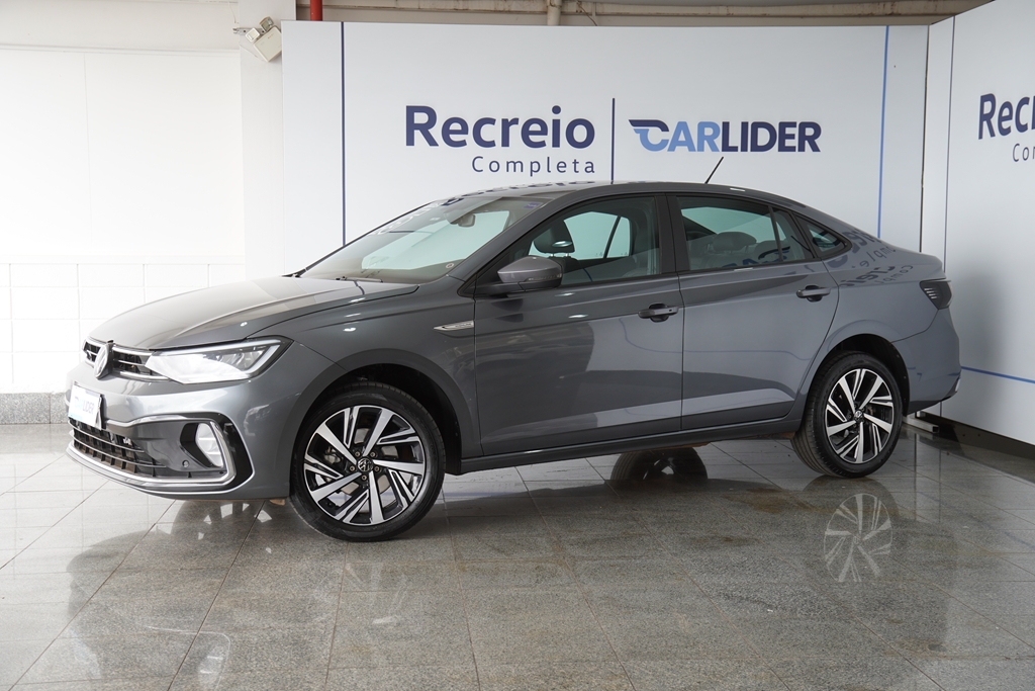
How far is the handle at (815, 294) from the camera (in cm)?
608.0
